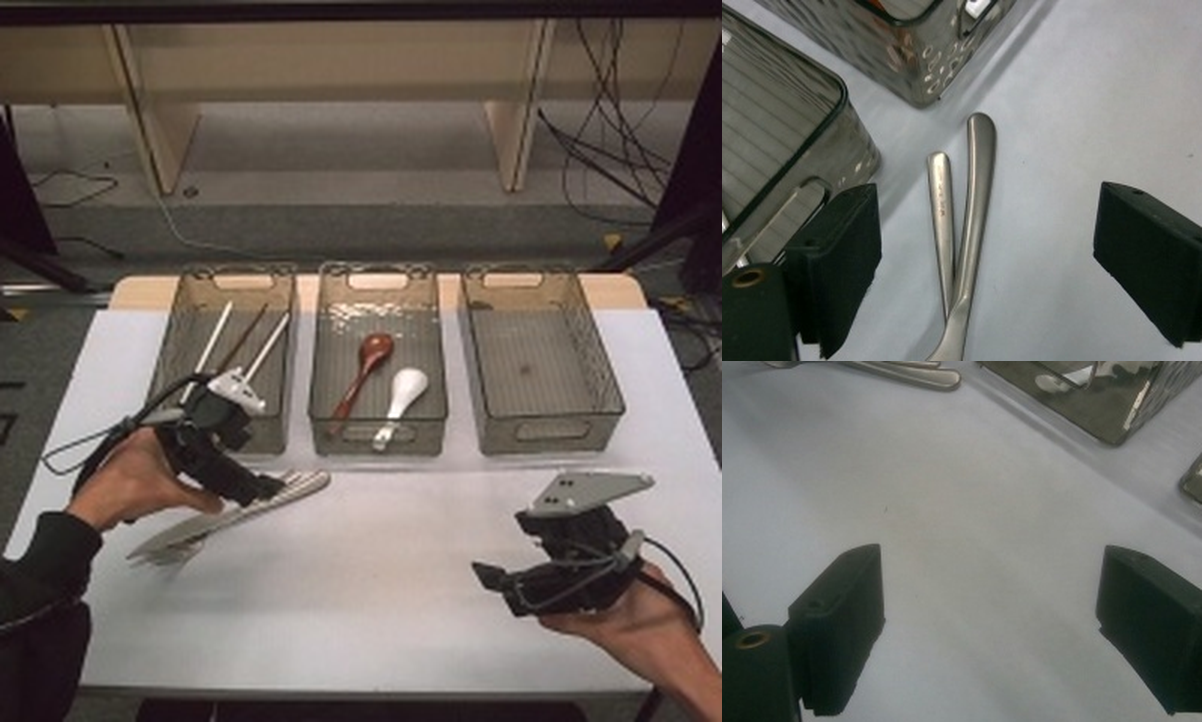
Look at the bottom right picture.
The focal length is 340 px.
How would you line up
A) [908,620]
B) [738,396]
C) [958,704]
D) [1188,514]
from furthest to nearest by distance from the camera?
[738,396] > [1188,514] > [908,620] > [958,704]

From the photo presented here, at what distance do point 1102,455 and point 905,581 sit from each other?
0.16 m

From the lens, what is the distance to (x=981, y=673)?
182 millimetres

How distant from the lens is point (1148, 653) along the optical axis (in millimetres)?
80

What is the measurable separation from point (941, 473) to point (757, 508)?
0.13 metres

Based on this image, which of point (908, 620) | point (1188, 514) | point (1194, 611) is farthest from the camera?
point (1188, 514)

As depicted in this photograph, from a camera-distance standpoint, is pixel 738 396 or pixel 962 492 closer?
pixel 962 492

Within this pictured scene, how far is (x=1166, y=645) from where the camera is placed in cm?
7.4

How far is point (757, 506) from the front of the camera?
0.24m

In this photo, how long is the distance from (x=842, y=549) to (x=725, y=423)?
0.555 feet

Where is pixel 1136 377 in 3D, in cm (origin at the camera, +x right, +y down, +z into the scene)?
(10.1, -9.4, 19.7)

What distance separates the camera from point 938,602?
7.93 inches

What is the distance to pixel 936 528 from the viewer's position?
22.5 centimetres

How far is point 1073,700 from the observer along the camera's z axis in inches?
6.84

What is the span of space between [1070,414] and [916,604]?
0.578 ft

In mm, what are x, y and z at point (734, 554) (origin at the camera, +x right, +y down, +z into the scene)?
(-151, 8, 224)

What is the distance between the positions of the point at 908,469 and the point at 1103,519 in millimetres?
139

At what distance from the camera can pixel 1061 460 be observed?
24.4 centimetres

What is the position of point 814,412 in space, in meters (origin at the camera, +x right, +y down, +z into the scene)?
(-0.123, -0.107, 0.282)

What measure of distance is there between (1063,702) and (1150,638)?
11.3 centimetres

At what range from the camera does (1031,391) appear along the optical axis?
0.877 feet

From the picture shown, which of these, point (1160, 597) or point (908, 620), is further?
point (908, 620)

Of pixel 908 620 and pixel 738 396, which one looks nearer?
pixel 908 620
